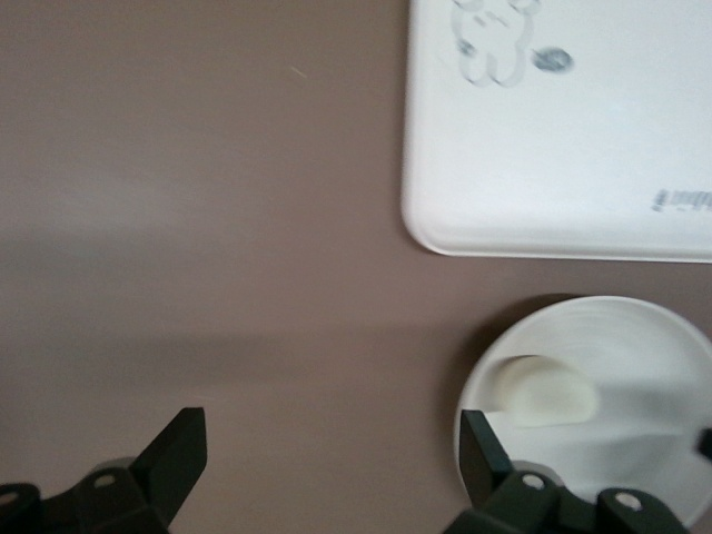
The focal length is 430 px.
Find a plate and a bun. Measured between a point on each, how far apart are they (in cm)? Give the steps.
Plate: at (623, 389), depth: about 33.3 cm
Bun: at (545, 392), depth: about 32.3 cm
Difference in the image plane: about 6.6 cm
Depth difference = 33.3 - 32.3 = 1.0 cm
Distance = sqrt(difference in the image plane^2 + depth difference^2) = sqrt(6.6^2 + 1.0^2) = 6.7 cm
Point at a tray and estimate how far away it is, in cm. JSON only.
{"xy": [556, 134], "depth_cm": 30.6}
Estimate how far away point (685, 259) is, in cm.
32.5
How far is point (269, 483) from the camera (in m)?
0.32
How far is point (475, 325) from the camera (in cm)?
32.1
